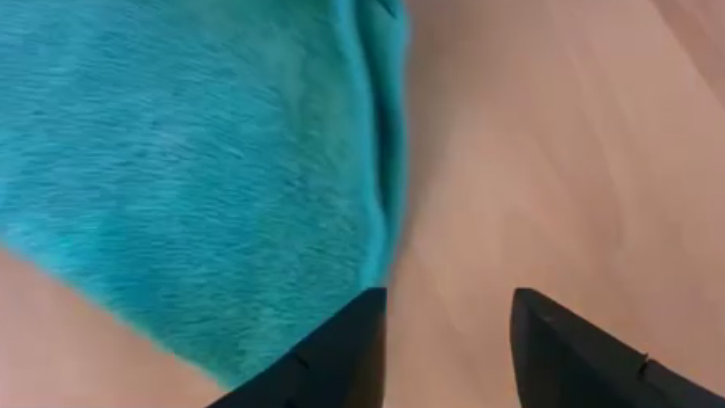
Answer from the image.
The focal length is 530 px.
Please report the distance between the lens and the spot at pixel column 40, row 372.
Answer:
8.0 in.
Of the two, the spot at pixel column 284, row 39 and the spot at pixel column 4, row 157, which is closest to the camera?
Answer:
The spot at pixel column 284, row 39.
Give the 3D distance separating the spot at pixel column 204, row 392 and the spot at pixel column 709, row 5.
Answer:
7.6 in.
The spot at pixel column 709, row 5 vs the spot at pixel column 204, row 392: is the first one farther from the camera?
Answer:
No.
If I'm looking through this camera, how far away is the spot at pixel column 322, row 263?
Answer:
6.6 in.
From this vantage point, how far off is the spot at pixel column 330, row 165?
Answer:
6.6 in.
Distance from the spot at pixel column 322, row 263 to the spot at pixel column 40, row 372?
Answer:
4.8 in.
